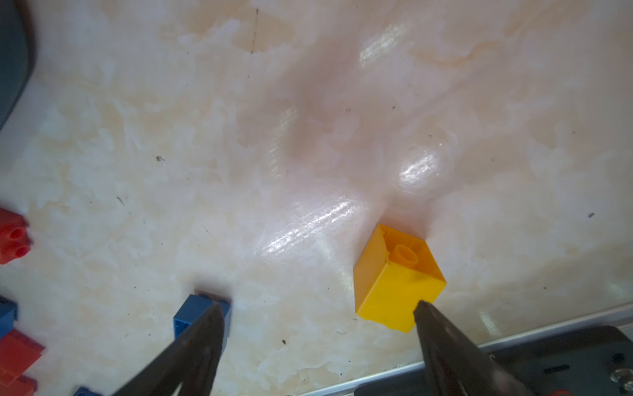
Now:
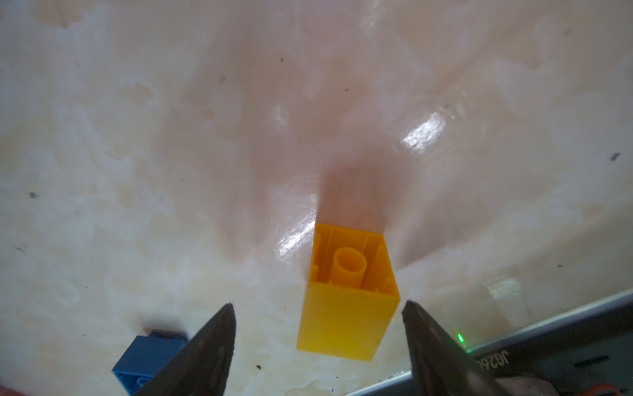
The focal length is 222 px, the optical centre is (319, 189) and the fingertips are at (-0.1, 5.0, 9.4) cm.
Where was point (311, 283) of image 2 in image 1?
[388, 263]
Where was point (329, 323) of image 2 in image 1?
[390, 295]
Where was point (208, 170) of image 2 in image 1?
[311, 169]
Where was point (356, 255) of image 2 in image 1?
[410, 251]
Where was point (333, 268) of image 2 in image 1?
[397, 256]
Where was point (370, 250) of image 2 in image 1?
[416, 251]
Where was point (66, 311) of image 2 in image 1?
[130, 262]
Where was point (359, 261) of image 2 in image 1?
[412, 255]
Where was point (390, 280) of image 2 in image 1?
[437, 271]
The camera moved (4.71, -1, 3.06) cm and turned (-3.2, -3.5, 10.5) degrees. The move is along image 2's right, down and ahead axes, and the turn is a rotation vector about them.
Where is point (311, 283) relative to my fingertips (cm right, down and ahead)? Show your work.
Same point in image 1: (388, 263)
Lens distortion: small
With the camera's turn undone = (388, 263) rotated by (3.2, 3.5, -10.5) degrees = (413, 236)
Shift in x = 413 - 311 = 102 px
Pixels from centre = 413 - 319 = 94 px
Depth = (focal length · move right - pixels from centre · move ahead) / shift = (222 · 4.71 - 94 · 3.06) / 102 = (1045.62 - 287.64) / 102 = 757.98 / 102 = 7.4 cm
Right of the camera ≈ -0.3 cm
Down from the camera ≈ 3.0 cm
Offset = (right, down, depth) - fingertips = (-0.3, 3.0, 7.4) - (-0.1, 5.0, 9.4) = (-0.2, -2.0, -2.0) cm
Between the fingers? no
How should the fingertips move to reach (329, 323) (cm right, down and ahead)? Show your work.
Same point in image 1: (390, 295)
Lens distortion: small
With the camera's turn undone = (390, 295) rotated by (3.2, 3.5, -10.5) degrees = (421, 267)
Shift in x = 421 - 329 = 92 px
Pixels from centre = 421 - 319 = 102 px
Depth = (focal length · move right - pixels from centre · move ahead) / shift = (222 · 4.71 - 102 · 3.06) / 92 = (1045.62 - 312.12) / 92 = 733.5 / 92 = 8.0 cm
Right of the camera ≈ 0.4 cm
Down from the camera ≈ 4.5 cm
Offset = (right, down, depth) - fingertips = (0.4, 4.5, 8.0) - (-0.1, 5.0, 9.4) = (0.5, -0.5, -1.4) cm
Between the fingers? maybe
